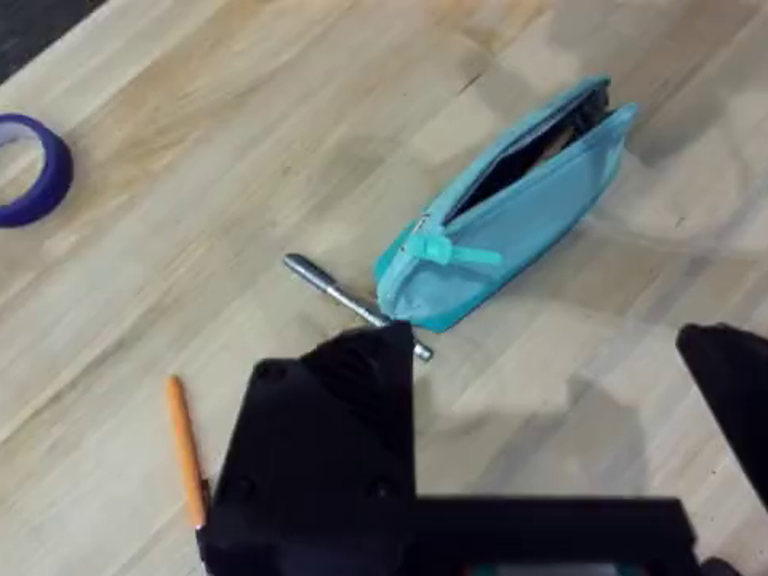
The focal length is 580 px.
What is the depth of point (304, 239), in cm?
47.7
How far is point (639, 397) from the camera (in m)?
0.43
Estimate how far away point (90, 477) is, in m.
0.44
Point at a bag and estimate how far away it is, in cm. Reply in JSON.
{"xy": [524, 192], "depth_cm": 37.7}
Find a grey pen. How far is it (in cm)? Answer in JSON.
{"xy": [314, 274], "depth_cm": 45.7}
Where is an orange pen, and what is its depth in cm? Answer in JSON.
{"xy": [175, 391], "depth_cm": 44.6}
